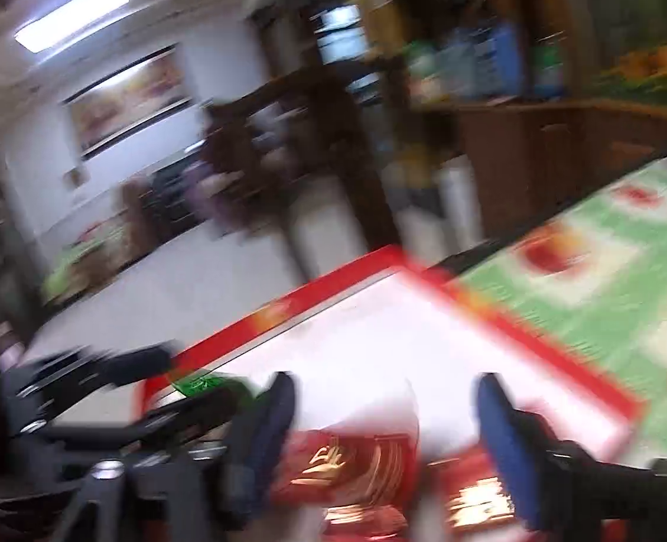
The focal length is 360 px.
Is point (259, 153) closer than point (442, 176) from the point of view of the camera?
Yes

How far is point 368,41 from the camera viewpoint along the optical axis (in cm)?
198.8

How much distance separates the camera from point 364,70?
637 millimetres

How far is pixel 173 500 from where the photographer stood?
0.196ft

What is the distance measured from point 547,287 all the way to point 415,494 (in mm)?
209

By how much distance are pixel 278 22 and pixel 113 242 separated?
3356 mm

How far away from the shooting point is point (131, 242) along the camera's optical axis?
3.98m

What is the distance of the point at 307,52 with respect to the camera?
324.4 centimetres

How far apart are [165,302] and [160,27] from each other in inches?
152.52

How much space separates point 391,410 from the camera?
0.21 m

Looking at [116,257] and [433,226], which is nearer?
[433,226]

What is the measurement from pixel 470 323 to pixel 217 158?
302.1 centimetres

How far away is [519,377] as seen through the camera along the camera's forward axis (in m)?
0.19

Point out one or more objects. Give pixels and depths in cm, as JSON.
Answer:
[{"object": "red packet", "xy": [356, 467], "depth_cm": 16.8}]

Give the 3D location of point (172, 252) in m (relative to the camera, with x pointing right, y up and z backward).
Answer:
(-1.797, 0.211, -3.774)

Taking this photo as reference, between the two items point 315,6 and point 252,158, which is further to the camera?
point 315,6

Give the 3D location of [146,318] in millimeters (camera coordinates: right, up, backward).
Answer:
(-1442, -347, -2512)

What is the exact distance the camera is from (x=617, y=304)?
221mm
